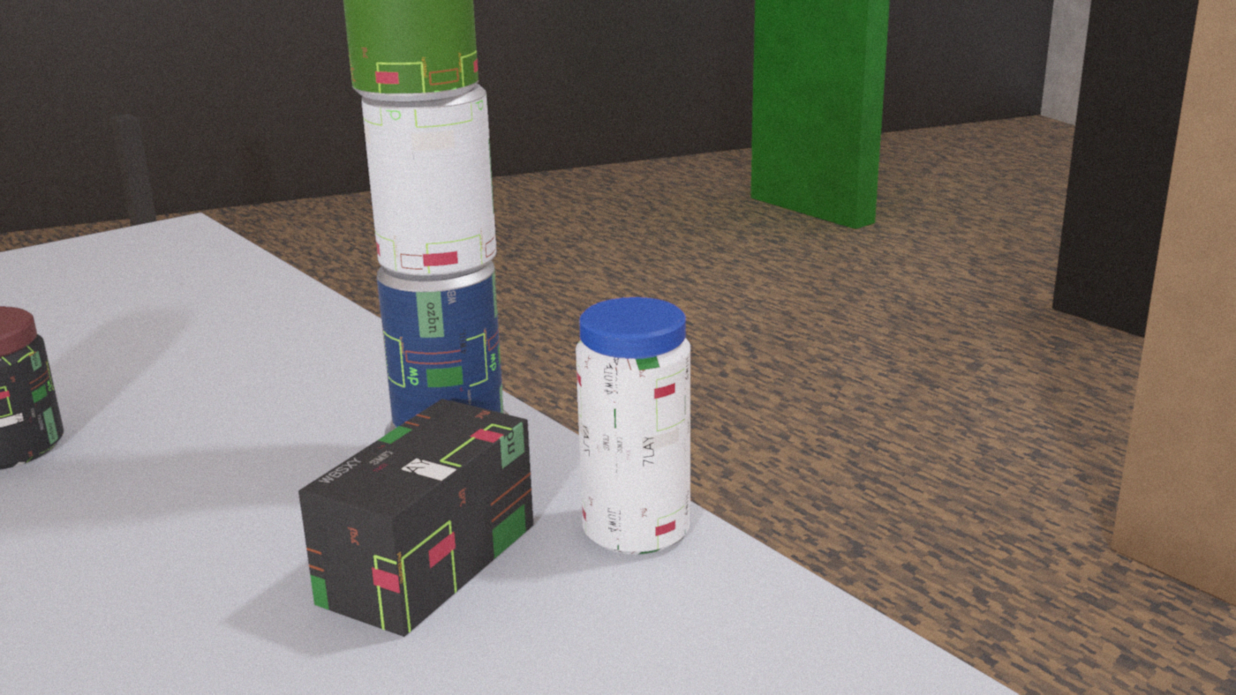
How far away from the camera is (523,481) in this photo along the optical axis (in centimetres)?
73.3

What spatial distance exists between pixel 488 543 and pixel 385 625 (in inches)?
3.22

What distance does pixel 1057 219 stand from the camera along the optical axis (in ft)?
12.409

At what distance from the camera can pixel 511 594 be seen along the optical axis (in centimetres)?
68.7

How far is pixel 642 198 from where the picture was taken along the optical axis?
4084mm

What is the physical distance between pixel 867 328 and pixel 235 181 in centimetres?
223.3

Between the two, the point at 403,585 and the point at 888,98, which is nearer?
the point at 403,585

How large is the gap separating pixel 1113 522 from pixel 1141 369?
351mm

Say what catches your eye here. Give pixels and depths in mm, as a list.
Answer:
- can [431,184]: 718 mm
- jar [634,423]: 682 mm

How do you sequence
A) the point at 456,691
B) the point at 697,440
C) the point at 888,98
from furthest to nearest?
the point at 888,98
the point at 697,440
the point at 456,691

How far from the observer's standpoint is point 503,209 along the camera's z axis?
400.4 cm

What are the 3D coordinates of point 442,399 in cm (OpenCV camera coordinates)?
(-10.8, 3.2, 75.2)

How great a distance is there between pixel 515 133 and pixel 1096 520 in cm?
272.5

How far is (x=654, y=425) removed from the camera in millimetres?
684

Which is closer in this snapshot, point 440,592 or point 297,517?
point 440,592

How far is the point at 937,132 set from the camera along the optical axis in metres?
4.866

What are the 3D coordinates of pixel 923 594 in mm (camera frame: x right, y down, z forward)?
(491, 398, 1958)

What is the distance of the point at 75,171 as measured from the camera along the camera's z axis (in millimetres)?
3885
